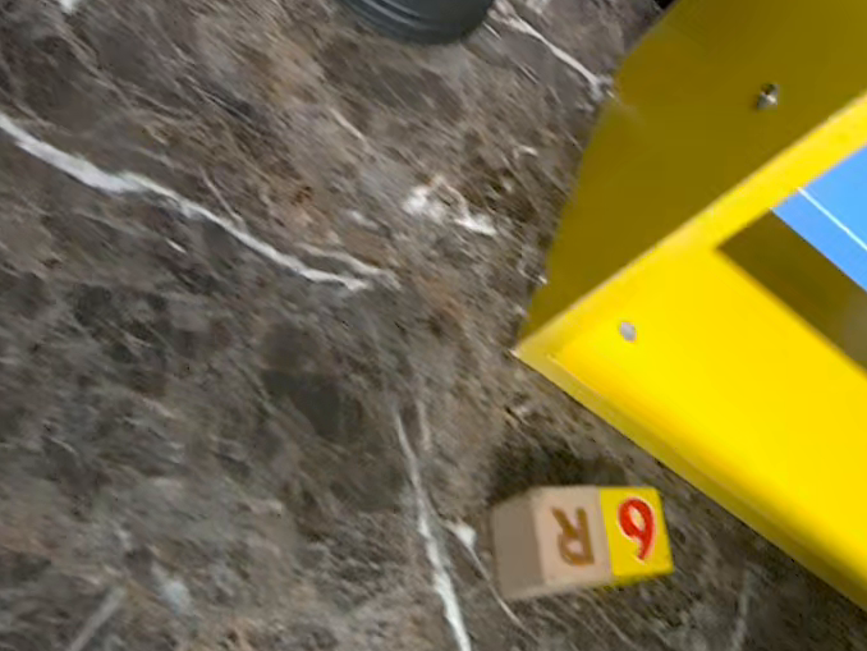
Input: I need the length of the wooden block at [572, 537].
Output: 6.4 cm.
